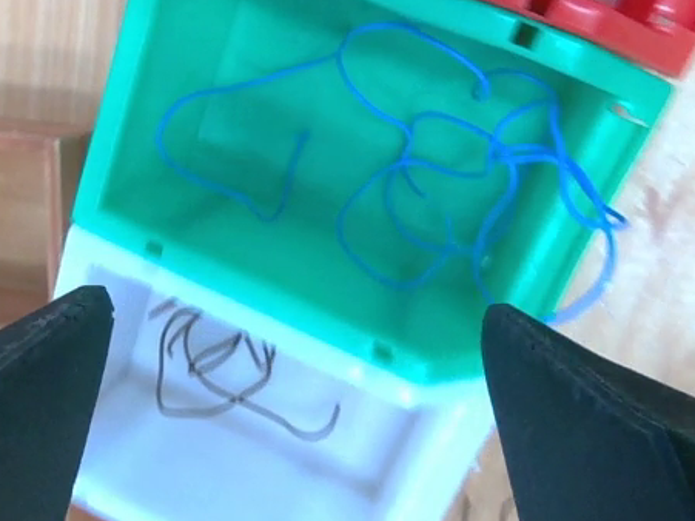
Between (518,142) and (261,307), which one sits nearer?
(261,307)

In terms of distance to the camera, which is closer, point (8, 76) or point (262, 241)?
point (262, 241)

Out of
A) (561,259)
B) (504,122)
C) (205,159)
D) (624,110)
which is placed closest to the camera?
(624,110)

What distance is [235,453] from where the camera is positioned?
328 millimetres

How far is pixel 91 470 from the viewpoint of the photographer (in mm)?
287

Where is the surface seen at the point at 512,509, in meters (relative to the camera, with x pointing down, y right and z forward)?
(0.119, 0.079, 0.333)

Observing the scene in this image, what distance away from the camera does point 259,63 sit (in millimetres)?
284

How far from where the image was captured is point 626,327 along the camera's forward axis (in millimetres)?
295

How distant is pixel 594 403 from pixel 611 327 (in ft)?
0.707

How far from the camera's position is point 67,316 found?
0.121 meters

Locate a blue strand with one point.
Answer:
(609,264)

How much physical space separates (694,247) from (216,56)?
213 mm

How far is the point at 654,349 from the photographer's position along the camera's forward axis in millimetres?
296

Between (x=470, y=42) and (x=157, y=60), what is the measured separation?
12.2cm

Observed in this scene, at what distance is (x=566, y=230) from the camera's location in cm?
24.3

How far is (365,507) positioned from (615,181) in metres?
0.194

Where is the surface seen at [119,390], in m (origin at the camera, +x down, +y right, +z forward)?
(0.065, -0.115, 0.330)

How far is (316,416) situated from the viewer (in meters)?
0.333
